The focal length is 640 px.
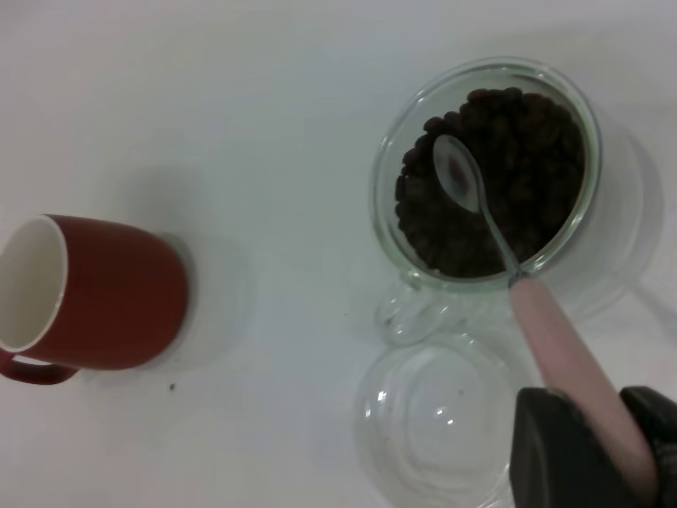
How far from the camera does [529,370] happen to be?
289 mm

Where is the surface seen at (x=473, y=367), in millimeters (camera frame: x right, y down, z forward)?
(66, 51, 303)

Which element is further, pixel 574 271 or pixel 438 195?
pixel 574 271

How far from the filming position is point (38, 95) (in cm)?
56.6

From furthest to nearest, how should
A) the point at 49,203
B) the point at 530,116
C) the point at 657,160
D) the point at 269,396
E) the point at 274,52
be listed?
the point at 49,203
the point at 274,52
the point at 269,396
the point at 657,160
the point at 530,116

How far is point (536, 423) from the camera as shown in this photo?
109 millimetres

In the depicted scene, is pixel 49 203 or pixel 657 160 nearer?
pixel 657 160

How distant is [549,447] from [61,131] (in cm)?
52.3

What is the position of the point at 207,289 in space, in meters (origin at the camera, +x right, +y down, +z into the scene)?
(-0.079, 0.019, 0.407)

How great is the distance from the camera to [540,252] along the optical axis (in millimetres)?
217

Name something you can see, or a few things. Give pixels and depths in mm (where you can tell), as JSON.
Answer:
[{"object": "beans", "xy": [498, 201], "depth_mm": 238}, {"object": "spoon", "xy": [560, 338]}]

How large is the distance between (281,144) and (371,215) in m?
0.085

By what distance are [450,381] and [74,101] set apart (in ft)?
1.305

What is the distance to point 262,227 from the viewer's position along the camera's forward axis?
392 millimetres

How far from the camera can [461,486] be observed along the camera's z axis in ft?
0.970

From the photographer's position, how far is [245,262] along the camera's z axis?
1.291ft

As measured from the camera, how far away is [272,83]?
41.2 cm

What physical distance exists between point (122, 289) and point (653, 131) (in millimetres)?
282
